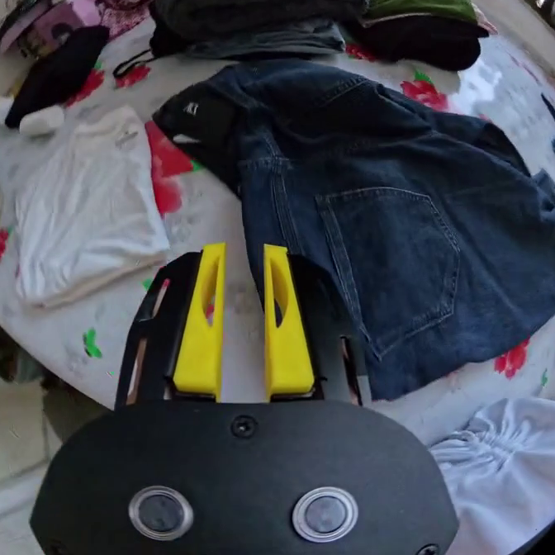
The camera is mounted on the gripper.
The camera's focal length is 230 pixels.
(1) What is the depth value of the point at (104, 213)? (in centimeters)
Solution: 24.8 centimeters
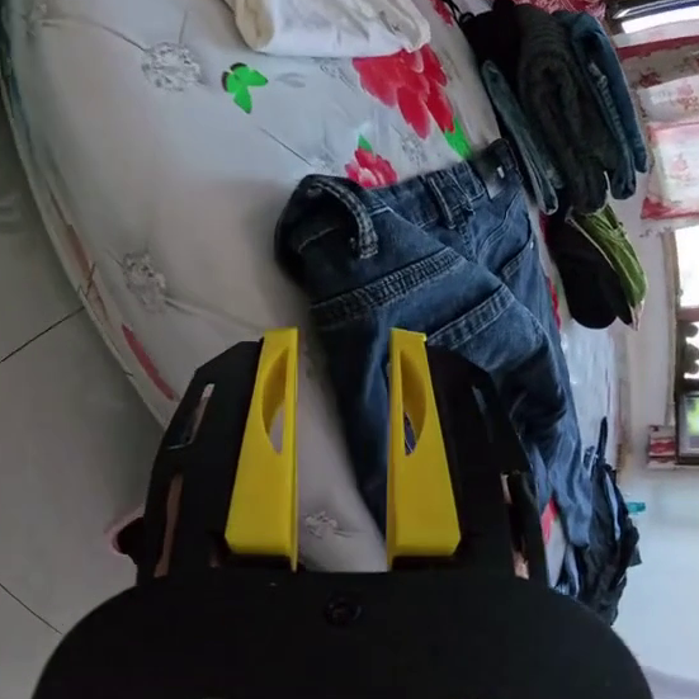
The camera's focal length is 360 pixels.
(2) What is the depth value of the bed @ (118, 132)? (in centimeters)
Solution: 14.5 centimeters
